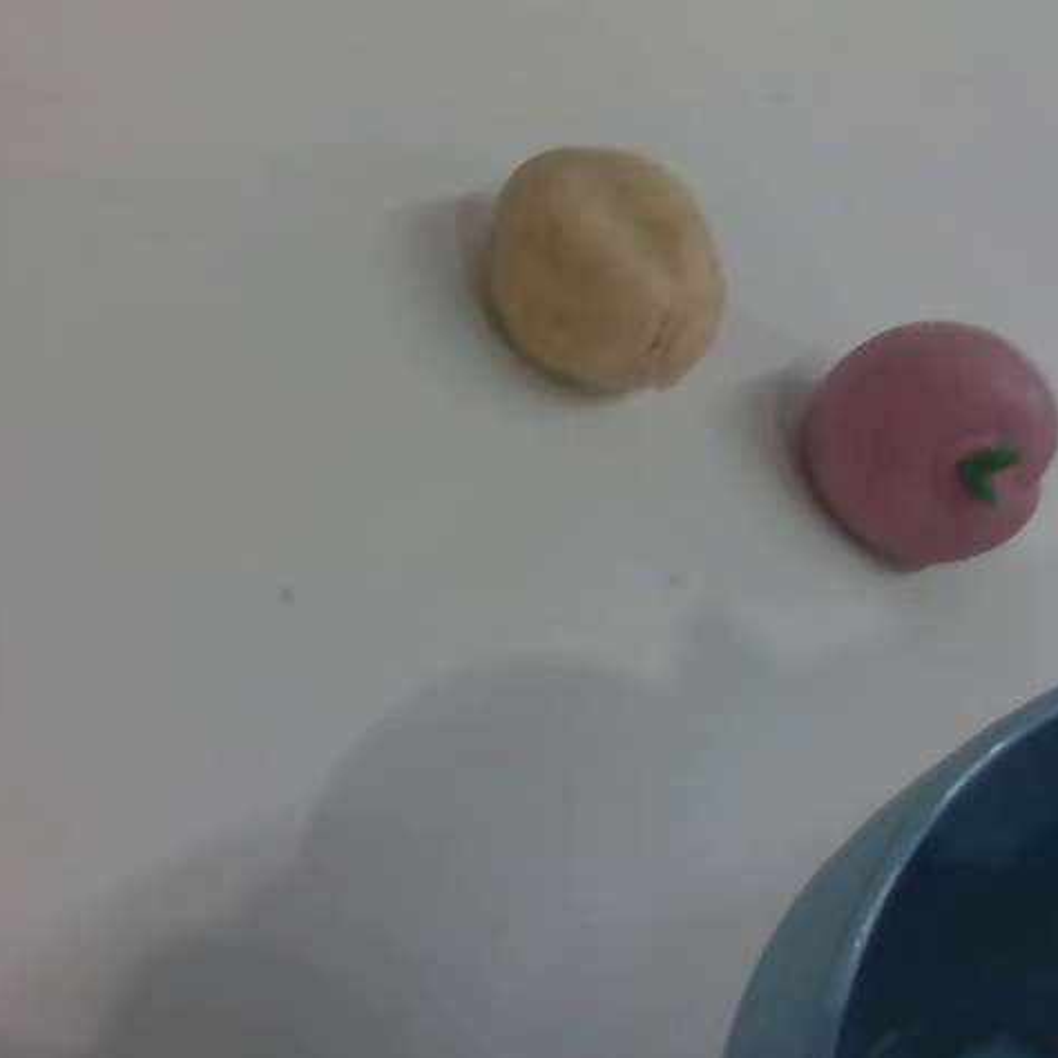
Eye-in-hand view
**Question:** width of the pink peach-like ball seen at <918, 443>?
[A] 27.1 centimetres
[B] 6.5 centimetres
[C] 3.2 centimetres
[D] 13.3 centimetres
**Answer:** B

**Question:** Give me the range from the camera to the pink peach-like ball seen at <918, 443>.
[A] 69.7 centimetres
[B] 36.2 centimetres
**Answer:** B

